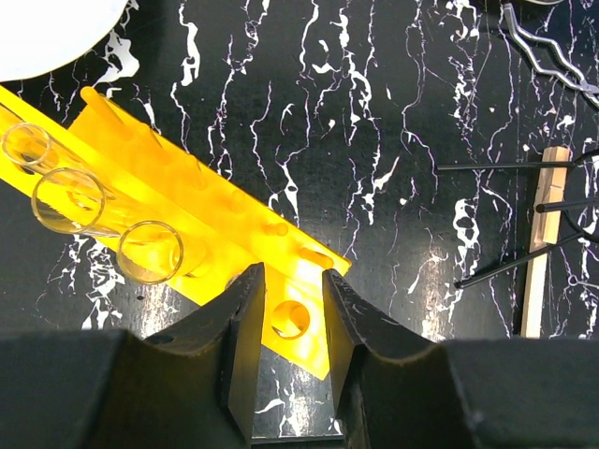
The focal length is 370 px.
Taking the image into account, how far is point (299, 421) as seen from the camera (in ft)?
0.953

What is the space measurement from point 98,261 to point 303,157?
177mm

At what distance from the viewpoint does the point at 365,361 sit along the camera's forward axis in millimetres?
64

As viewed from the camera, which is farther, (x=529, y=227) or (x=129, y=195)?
(x=529, y=227)

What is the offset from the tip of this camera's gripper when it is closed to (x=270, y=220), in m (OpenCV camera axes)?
(-0.021, -0.025, 0.131)

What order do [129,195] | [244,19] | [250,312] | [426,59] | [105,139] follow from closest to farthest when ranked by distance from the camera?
[250,312]
[129,195]
[105,139]
[244,19]
[426,59]

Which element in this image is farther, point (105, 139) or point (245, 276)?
point (105, 139)

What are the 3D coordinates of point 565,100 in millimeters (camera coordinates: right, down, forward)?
(257, -124, 350)

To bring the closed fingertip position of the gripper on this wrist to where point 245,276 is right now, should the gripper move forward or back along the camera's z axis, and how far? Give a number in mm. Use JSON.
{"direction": "back", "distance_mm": 21}

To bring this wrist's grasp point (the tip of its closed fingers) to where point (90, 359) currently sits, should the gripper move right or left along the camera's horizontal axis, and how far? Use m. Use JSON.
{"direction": "left", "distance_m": 0.017}

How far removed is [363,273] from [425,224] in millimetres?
70

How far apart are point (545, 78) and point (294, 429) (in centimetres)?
39.3

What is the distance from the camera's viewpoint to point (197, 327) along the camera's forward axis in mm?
82

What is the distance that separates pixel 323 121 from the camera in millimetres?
306

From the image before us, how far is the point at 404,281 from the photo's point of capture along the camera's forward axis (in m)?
0.312

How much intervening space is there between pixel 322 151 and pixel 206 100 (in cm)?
10.2

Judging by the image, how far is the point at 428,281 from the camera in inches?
12.43

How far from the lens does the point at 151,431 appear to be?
38mm

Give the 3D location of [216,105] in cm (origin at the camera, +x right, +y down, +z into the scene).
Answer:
(-6.7, -9.8, 29.1)

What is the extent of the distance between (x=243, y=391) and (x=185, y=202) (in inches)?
8.00

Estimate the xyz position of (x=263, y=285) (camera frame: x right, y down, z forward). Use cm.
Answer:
(-1.3, 2.1, 13.2)

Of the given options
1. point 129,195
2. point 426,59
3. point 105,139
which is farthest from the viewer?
point 426,59

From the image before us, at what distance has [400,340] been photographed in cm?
7.6

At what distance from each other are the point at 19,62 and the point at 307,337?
9.91 inches

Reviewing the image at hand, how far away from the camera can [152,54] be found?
284 millimetres

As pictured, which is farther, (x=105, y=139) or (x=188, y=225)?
(x=105, y=139)

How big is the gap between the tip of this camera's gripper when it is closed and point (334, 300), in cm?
4.6
